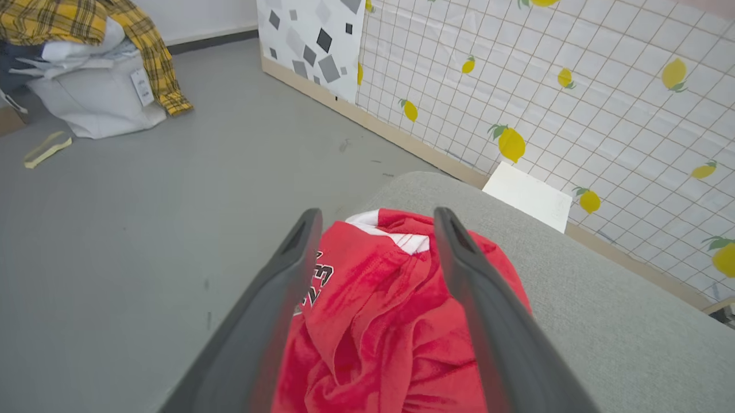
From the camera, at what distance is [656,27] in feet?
1.675

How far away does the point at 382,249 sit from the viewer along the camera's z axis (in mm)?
227

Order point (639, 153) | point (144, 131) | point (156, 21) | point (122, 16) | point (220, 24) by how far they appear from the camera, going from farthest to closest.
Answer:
point (220, 24)
point (156, 21)
point (144, 131)
point (122, 16)
point (639, 153)

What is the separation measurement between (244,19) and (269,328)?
74.39 inches

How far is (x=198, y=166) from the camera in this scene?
86.7cm

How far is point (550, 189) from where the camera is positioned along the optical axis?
2.583 ft

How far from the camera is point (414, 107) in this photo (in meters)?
0.929

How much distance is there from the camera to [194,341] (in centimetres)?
54.1

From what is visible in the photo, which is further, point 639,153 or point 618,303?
point 639,153

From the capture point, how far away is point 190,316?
0.573m

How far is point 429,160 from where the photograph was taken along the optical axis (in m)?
1.006

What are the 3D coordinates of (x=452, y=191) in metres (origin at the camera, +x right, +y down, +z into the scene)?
(0.125, -0.007, 0.404)

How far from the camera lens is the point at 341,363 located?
18.1 centimetres

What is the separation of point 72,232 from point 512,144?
3.877 ft

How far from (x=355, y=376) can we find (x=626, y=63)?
78.6 centimetres

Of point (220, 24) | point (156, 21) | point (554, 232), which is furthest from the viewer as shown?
point (220, 24)

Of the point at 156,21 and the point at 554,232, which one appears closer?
the point at 554,232

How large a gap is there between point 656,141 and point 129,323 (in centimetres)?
119.6

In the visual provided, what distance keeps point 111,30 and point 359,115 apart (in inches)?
30.22

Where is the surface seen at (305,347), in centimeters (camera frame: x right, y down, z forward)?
(-4.4, 11.0, 20.0)

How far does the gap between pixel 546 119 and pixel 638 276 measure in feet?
1.629

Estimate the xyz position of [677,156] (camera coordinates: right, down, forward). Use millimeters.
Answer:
(692, -87, 588)

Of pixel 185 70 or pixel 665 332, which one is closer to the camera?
pixel 665 332
